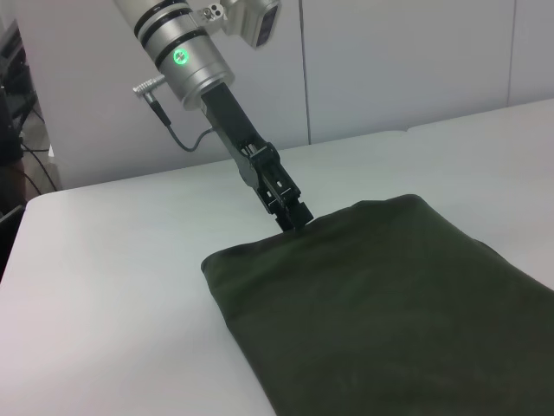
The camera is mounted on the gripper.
Judging by eye, the point at [285, 257] is 51 centimetres from the camera.
Between the shirt at [389, 304] and the point at [267, 136], the lens is nearest to the shirt at [389, 304].
The camera is separated from the point at [377, 302] by 43 centimetres.
Depth-wise, of the point at [353, 181] and the point at [363, 301], the nearer is the point at [363, 301].
The camera sees the point at [54, 342] at a depth of 44 centimetres.
Looking through the camera, the point at [331, 366] is about 37 centimetres away.
distance from the point at [267, 136] to the shirt at [389, 304] is roughly 50 centimetres
The vector from the point at [331, 366] to the point at [363, 301] has a length of 8 centimetres.
